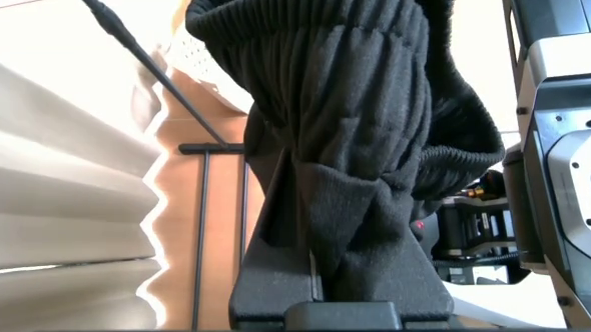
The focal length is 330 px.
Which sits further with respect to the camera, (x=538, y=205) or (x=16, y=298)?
(x=16, y=298)

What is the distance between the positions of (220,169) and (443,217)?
83.2 centimetres

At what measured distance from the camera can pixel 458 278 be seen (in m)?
0.962

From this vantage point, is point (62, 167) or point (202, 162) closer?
point (62, 167)

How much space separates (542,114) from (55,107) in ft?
3.339

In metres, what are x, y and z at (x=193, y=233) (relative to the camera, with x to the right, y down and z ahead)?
(-0.395, 0.263, 1.273)

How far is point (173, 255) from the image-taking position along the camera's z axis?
4.145ft

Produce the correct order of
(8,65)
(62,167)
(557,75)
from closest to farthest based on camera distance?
1. (557,75)
2. (8,65)
3. (62,167)

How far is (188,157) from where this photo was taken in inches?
53.01

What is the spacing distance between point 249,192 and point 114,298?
22.71 inches

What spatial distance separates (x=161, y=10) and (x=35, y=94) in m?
0.852

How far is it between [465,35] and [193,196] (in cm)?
130.5

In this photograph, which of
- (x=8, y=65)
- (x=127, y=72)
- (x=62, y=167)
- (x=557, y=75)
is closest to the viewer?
(x=557, y=75)

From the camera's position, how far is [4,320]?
726 millimetres

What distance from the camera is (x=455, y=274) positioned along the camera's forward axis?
0.967 m

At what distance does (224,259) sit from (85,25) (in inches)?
34.94

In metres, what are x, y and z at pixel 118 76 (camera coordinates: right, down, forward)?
(-0.607, -0.309, 1.115)

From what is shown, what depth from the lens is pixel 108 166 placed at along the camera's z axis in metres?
1.109

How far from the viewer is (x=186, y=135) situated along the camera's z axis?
1367 millimetres

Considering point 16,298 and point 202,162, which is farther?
point 202,162

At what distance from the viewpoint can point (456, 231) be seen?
0.989 meters

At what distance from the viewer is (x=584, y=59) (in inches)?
13.70

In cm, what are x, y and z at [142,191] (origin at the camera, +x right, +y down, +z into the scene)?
(-57.8, 9.7, 123.5)
